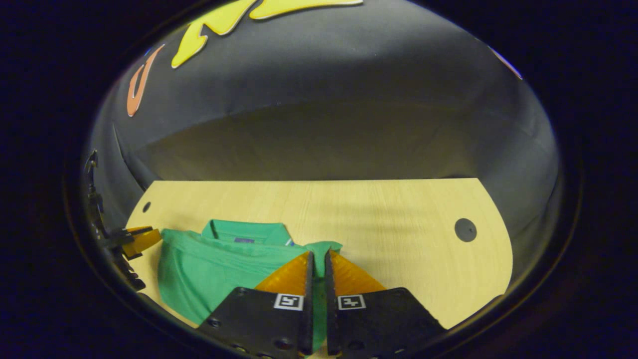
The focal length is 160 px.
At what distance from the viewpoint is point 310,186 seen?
0.314 metres

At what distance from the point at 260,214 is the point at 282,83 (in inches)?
9.44

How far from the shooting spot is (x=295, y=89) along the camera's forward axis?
0.164 m

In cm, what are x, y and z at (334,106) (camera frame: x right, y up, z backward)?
(1.8, 11.2, -18.3)

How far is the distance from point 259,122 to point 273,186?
0.161 meters

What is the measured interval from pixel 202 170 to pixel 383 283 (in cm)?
44.5

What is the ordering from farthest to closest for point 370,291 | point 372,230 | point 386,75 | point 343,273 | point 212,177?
point 212,177
point 372,230
point 386,75
point 343,273
point 370,291

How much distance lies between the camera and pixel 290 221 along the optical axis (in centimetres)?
25.3

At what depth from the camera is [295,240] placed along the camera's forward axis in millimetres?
224

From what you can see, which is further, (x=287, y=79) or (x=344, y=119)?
(x=344, y=119)

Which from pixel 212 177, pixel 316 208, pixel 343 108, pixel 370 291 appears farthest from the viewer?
pixel 212 177

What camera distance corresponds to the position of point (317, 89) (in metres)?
0.163

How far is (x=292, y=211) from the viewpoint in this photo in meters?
0.269

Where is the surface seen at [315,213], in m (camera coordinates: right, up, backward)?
(-0.008, -0.057, -0.260)

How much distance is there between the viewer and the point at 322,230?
23.3 cm

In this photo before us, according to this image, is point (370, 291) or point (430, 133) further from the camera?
point (430, 133)

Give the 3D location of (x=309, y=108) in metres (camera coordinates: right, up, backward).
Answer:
(-0.014, 0.111, -0.188)

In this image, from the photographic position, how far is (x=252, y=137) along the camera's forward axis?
0.763ft

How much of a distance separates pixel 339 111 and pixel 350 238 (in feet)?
0.655

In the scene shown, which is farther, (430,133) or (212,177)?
(212,177)

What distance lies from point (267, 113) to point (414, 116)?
0.207 meters

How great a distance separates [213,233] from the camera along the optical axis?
0.226 metres

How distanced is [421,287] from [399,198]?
0.605 feet
